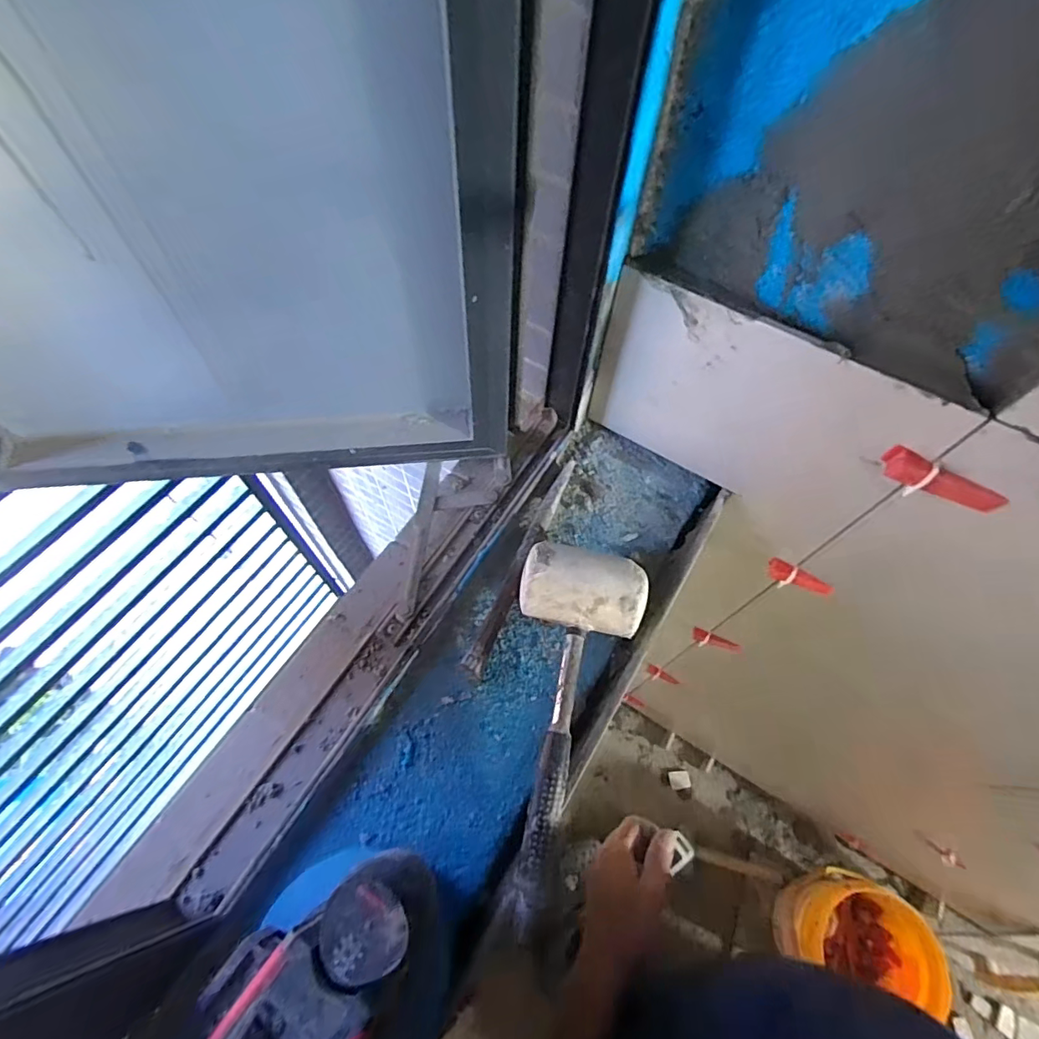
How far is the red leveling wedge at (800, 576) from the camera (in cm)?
58.7
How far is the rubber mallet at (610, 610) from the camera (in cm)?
41.3
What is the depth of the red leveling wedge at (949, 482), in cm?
40.1
